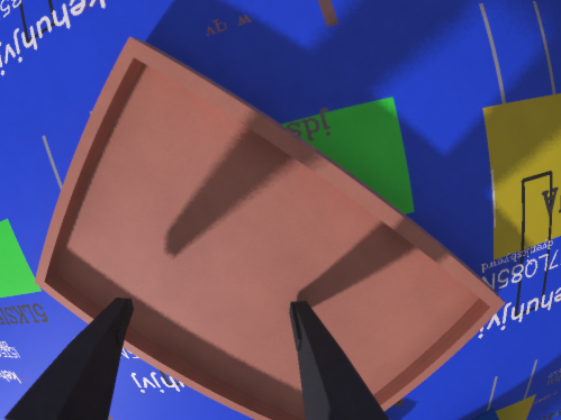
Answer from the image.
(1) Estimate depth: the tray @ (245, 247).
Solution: ~13 cm
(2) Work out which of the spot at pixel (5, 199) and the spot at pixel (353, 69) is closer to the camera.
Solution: the spot at pixel (353, 69)
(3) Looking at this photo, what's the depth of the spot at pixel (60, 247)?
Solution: ~13 cm
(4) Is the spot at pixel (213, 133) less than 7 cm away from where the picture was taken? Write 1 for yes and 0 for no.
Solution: 0
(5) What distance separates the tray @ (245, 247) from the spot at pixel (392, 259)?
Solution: ~6 cm
